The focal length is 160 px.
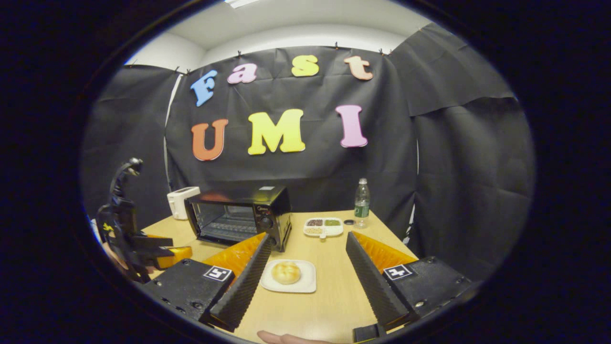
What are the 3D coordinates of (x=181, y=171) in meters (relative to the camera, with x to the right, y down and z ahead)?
(-0.967, -0.032, 0.885)

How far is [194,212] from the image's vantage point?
42.5 centimetres

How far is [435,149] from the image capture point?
640mm

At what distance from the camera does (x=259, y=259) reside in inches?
4.19

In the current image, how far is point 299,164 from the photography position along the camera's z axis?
89.2 cm

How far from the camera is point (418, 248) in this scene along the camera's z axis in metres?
0.718

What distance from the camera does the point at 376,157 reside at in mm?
877

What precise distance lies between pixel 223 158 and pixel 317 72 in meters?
0.948

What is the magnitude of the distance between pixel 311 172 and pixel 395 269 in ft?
2.708

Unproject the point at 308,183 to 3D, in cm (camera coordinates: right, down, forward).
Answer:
(0.8, 5.5, 89.3)

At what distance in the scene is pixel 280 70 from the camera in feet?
2.828

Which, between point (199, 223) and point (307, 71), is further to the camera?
point (307, 71)

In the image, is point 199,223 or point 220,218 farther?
point 220,218

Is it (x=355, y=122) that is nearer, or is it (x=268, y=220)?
(x=268, y=220)

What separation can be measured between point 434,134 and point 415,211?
59.6cm

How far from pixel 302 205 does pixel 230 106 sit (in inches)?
35.44

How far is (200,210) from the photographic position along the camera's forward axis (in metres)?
0.454

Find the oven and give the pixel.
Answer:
(239, 217)
